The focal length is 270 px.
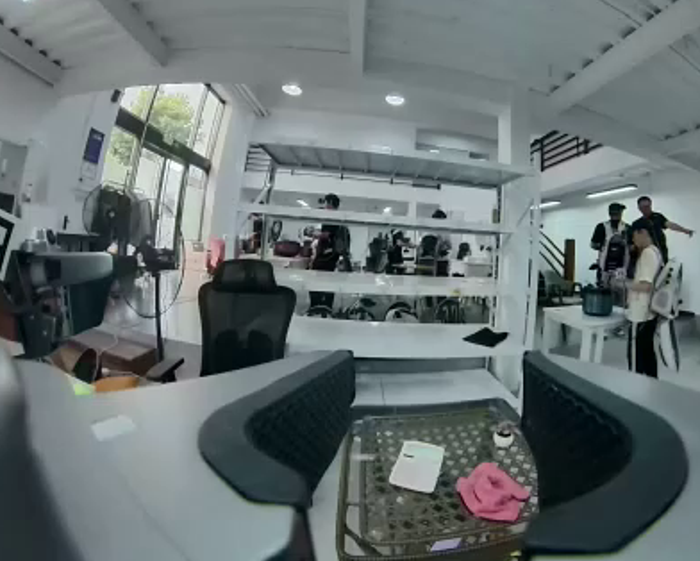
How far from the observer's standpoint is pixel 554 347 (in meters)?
2.432

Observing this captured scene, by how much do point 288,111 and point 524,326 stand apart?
757.9 centimetres

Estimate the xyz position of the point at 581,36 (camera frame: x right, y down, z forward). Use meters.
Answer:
(1.524, -1.685, 0.895)

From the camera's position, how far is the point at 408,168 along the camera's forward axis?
1813 mm

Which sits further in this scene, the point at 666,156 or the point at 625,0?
the point at 666,156

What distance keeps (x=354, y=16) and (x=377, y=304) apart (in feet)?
7.999

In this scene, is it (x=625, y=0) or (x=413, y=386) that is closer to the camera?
(x=625, y=0)

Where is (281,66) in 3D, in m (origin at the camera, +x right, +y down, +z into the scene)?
(-0.714, -1.760, 1.916)

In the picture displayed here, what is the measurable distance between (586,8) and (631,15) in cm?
33.6

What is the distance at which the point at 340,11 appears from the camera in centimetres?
133.3

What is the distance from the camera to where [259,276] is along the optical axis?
4.944 feet

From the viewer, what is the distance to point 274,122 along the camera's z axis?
6767 millimetres

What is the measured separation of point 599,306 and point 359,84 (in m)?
2.771

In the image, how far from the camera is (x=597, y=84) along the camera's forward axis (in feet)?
3.736

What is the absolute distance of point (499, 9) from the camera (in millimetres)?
979

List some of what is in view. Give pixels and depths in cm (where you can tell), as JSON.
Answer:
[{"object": "cloth", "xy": [493, 492]}, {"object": "whole table", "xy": [424, 549]}, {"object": "calculator", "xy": [415, 467], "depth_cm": 69.2}]

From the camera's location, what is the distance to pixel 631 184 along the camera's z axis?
2.670 meters

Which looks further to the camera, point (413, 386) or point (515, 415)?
point (413, 386)
